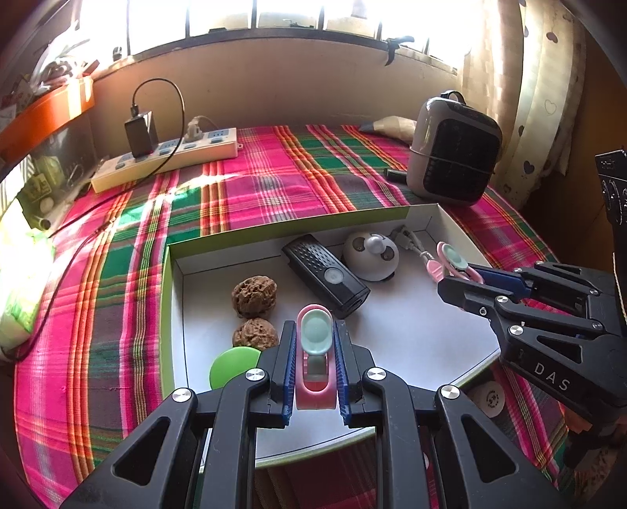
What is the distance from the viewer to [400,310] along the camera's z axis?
17.2cm

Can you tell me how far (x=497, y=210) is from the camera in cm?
30.1

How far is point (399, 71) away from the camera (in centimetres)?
41.1

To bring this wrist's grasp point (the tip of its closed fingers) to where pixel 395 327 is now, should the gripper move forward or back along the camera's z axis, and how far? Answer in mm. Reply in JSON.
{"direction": "forward", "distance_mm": 32}

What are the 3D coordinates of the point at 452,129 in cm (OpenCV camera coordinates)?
(15.2, -15.0, 20.0)

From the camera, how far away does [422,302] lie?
177mm

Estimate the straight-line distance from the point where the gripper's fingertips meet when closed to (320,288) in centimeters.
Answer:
3.4

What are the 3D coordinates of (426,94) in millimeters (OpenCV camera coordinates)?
(295, -450, 461)

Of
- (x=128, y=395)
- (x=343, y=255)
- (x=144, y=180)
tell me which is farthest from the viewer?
(x=144, y=180)

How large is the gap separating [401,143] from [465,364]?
1.374ft

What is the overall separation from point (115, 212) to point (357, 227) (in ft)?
0.953

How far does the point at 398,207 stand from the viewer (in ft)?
0.645

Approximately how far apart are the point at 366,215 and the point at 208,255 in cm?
12.9

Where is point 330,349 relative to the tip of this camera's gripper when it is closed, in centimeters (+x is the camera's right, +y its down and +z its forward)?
(0.8, 0.3, -2.6)

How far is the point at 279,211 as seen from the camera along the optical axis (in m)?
0.235

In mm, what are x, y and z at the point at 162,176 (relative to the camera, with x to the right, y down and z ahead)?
(-217, -130, 280)

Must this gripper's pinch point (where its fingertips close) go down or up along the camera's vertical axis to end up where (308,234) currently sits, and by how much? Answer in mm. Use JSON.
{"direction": "up", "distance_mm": 59}

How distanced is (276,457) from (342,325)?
0.280 feet

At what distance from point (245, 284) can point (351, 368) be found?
0.089m

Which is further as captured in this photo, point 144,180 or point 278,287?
point 144,180

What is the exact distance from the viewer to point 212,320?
0.154 metres

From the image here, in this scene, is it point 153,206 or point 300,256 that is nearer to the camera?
point 300,256

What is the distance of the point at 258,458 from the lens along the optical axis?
10.0cm

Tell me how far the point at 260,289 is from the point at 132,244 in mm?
164

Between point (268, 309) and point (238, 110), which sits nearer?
point (268, 309)

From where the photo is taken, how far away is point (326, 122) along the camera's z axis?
19.18 inches

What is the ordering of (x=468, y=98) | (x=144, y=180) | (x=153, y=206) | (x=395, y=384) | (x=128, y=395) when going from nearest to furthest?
(x=395, y=384) → (x=128, y=395) → (x=153, y=206) → (x=144, y=180) → (x=468, y=98)
